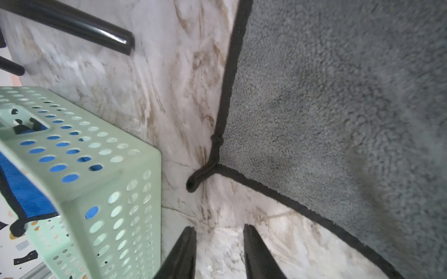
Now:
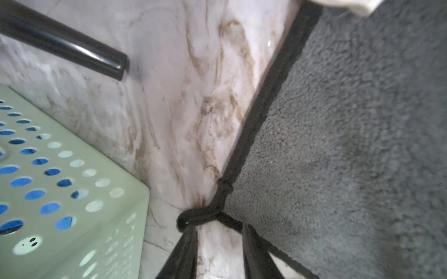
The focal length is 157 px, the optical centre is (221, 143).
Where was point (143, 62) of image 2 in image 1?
[144, 37]
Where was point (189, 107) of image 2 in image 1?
[183, 65]
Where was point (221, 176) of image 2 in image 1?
[215, 124]
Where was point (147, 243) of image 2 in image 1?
[165, 208]
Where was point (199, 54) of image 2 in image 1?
[185, 16]
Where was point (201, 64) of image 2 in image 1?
[188, 24]
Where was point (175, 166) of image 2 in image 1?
[179, 125]
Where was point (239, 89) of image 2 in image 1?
[219, 37]
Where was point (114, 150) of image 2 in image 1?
[130, 123]
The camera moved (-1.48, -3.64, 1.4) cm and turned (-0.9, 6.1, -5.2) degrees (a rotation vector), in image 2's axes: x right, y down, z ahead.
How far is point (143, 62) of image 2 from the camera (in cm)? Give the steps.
Same point in image 1: (144, 37)
Lens distortion: small, but non-square pixels can throw off triangulation
Estimated depth ≈ 9.8 cm
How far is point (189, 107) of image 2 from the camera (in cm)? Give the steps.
Same point in image 1: (183, 65)
Lens distortion: small, but non-square pixels can throw off triangulation
Estimated depth ≈ 9.4 cm
